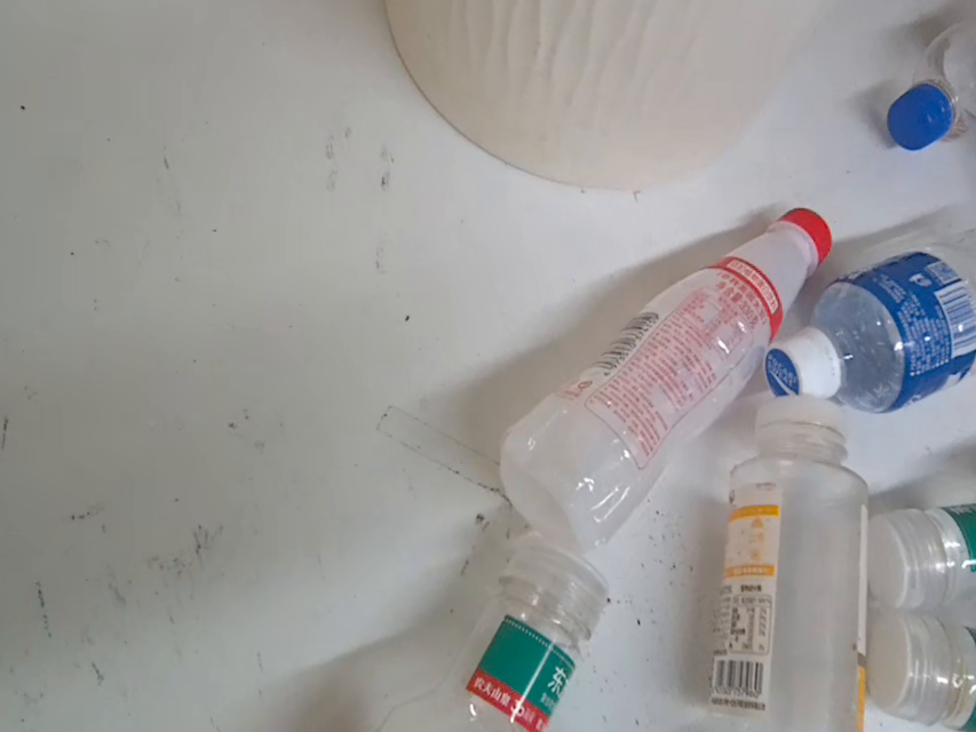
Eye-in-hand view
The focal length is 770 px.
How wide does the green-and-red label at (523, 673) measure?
roughly 3.0 centimeters

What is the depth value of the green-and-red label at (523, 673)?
I'd say 26.6 centimeters.

